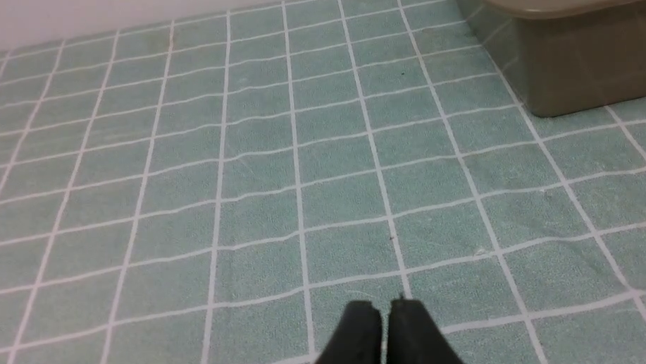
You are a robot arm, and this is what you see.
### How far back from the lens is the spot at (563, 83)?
348 mm

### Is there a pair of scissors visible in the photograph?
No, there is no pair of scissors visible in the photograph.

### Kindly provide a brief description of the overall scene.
The scene shows a surface covered with a bluish-green cloth bearing a grid of pale lines, some of which are wavy. A brownish-gray bin is partly visible in the upper right corner, and the dark tips of a gripper appear at the bottom edge. The rest of the cloth is largely clear.

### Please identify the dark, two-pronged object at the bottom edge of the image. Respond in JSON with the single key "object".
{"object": "gripper"}

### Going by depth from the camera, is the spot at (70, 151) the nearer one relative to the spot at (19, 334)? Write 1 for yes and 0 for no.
0

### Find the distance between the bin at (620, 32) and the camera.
322 mm

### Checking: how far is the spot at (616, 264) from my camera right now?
282 mm

